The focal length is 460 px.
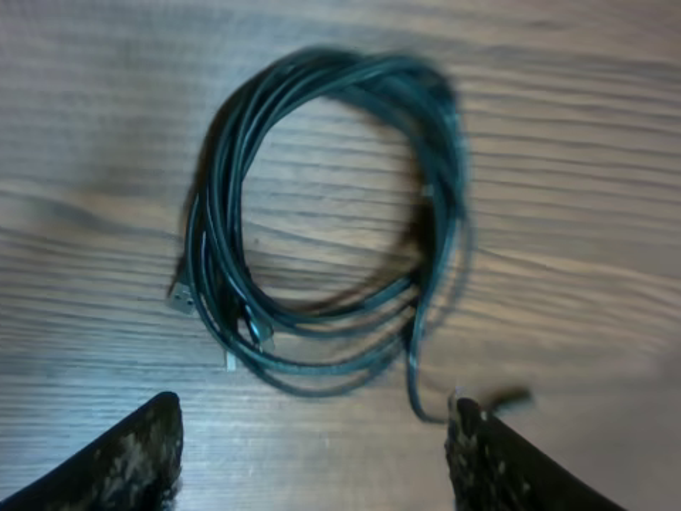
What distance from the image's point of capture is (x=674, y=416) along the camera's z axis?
0.347 m

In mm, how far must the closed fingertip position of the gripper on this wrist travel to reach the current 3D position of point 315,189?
134

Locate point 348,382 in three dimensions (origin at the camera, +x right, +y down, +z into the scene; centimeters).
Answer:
(0.4, 6.7, 24.4)

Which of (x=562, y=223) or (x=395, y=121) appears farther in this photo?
(x=562, y=223)

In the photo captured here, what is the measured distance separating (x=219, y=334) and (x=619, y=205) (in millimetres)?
240

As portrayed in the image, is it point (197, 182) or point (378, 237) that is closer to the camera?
point (197, 182)

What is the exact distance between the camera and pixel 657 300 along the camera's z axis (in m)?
0.309

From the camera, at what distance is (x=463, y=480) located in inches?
3.41

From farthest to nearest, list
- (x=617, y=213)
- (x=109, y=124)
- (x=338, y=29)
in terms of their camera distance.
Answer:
1. (x=617, y=213)
2. (x=338, y=29)
3. (x=109, y=124)

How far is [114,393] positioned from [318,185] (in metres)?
0.133

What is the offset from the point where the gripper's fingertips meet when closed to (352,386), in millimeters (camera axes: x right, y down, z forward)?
(11, 36, 151)

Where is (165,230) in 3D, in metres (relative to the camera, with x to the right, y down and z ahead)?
(-0.075, -0.011, 0.195)

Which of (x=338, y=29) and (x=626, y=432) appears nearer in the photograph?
(x=338, y=29)

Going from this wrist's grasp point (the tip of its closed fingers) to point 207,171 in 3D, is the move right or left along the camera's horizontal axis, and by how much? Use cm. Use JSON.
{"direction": "left", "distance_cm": 5.0}

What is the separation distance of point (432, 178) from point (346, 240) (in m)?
0.051

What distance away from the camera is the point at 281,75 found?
0.629ft

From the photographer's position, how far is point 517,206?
0.254m

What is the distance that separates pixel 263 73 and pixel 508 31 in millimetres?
124

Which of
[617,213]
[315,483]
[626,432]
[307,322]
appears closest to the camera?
[307,322]

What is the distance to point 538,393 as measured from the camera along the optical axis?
0.964ft

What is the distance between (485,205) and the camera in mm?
247

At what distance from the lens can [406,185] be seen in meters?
0.228

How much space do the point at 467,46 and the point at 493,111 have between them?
0.113 ft

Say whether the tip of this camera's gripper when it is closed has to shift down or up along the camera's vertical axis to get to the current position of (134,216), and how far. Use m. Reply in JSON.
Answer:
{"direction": "up", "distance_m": 0.050}

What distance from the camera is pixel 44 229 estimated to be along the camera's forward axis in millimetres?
179

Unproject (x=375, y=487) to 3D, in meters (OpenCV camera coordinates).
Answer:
(0.020, 0.135, 0.268)

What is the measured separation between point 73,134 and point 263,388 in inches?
5.59
